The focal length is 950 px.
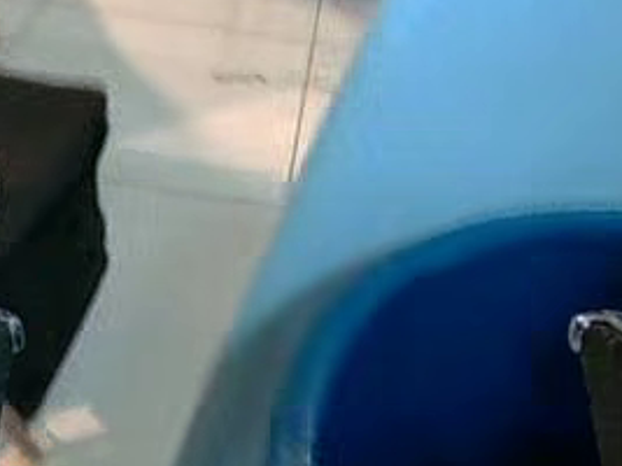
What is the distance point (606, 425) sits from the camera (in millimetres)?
100

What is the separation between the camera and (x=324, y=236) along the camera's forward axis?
0.387 metres

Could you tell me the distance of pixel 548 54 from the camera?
0.375 meters

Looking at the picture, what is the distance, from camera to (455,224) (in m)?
0.386

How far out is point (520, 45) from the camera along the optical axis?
1.227 ft

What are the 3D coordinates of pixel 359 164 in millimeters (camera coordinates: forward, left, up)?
(380, -19, 28)

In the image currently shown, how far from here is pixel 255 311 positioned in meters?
0.402

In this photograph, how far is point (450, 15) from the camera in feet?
1.219

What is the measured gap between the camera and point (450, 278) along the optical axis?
34.0cm

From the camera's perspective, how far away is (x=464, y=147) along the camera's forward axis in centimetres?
38.1
